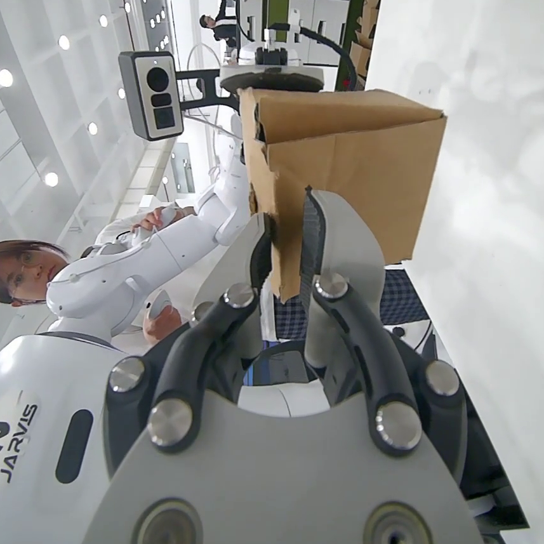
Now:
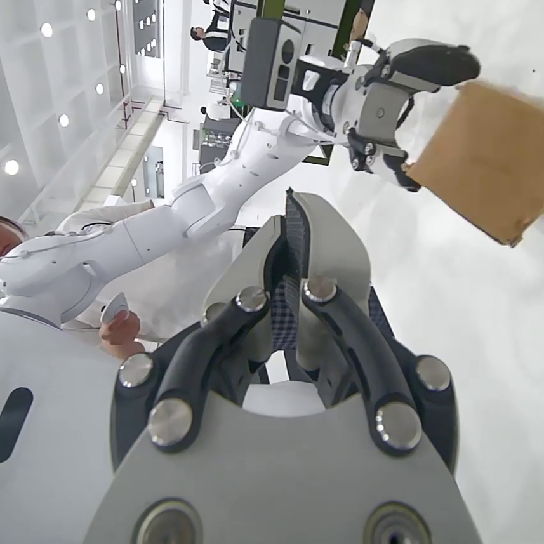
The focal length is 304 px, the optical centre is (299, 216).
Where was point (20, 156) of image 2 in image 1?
[58, 167]
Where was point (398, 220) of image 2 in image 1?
[431, 213]
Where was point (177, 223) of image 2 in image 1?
[206, 228]
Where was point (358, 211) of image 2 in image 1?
hidden
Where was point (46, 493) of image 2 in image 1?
hidden
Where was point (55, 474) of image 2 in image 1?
hidden
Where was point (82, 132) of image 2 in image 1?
[111, 138]
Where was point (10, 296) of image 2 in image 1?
[63, 318]
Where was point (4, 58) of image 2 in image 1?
[29, 75]
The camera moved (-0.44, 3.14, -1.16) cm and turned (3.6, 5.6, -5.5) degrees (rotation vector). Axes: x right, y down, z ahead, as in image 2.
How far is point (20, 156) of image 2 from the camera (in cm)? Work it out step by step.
Same point in image 1: (58, 167)
Lens distortion: too large to triangulate
Depth by eye ≈ 391.5 cm
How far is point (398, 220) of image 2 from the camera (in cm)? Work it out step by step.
Same point in image 1: (431, 213)
Lens distortion: small
With the camera's turn undone = (431, 213) rotated by (-3.6, -5.6, 5.5) degrees = (396, 243)
Parallax in y = 243 - 220 = 23 px
Pixels from centre = 243 - 216 = 27 px
Depth = (focal length · move down - pixels from centre · move ahead) / parallax = (304 · 3.14 - 27 · (-1.16)) / 23 = (954.56 - (-31.32)) / 23 = 985.88 / 23 = 42.9 cm
